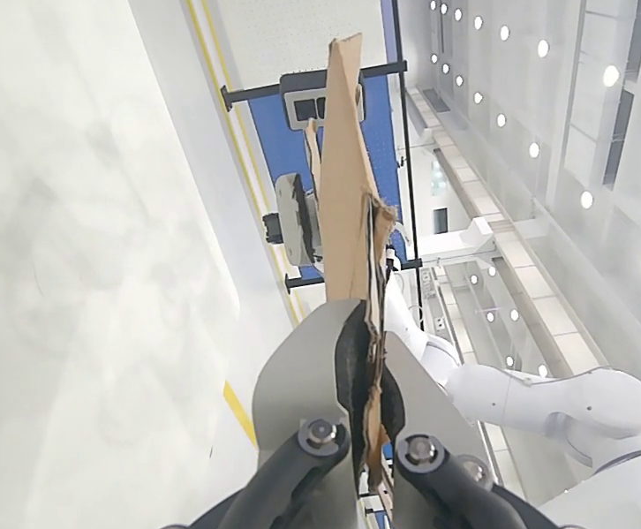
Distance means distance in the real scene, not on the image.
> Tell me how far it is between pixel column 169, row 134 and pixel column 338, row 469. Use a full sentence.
Taking depth into account, pixel column 169, row 134 and pixel column 338, row 469 are 56.5 centimetres apart.
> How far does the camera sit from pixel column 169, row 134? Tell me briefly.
The depth at pixel column 169, row 134 is 57.7 centimetres.
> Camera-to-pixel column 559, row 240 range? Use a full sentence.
Relative to the camera, pixel column 559, row 240 sits at a depth of 584.0 centimetres.
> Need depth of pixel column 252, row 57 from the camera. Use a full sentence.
The range from the camera to pixel column 252, row 57 is 296.8 centimetres.
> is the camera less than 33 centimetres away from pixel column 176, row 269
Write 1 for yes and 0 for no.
0
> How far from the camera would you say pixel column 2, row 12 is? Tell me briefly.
The depth of pixel column 2, row 12 is 32.5 centimetres.
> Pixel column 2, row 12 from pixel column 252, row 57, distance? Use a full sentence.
The Euclidean distance from pixel column 2, row 12 to pixel column 252, row 57 measures 287.9 centimetres.
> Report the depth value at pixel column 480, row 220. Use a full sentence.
Pixel column 480, row 220 has a depth from the camera of 691.1 centimetres.
